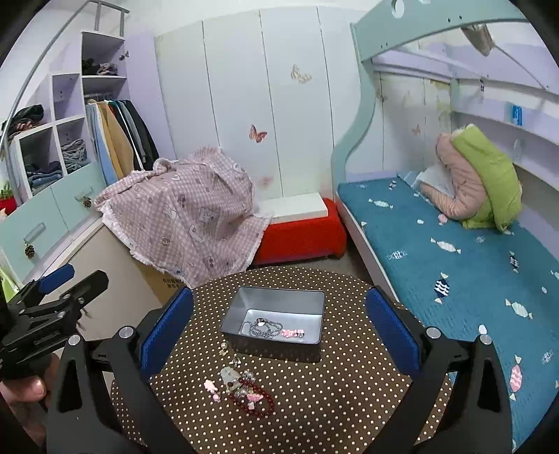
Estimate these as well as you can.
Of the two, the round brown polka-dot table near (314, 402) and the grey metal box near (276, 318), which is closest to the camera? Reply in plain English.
Of the round brown polka-dot table near (314, 402) and the grey metal box near (276, 318), the lower depth value goes to the round brown polka-dot table.
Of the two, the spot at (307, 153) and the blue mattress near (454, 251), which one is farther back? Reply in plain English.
From the camera's viewpoint, the farther of the spot at (307, 153) and the blue mattress near (454, 251) is the spot at (307, 153).
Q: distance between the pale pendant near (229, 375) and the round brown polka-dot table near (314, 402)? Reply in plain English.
The segment joining the pale pendant near (229, 375) and the round brown polka-dot table near (314, 402) has a length of 13.1cm.
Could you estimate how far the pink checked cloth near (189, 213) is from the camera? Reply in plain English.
The z-distance from the camera to the pink checked cloth near (189, 213) is 87.6cm.
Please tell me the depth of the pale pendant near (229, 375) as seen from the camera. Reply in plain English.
The distance from the camera to the pale pendant near (229, 375) is 26.2cm.
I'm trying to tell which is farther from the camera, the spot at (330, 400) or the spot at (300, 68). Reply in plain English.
Between the spot at (330, 400) and the spot at (300, 68), the one lying at greater depth is the spot at (300, 68).
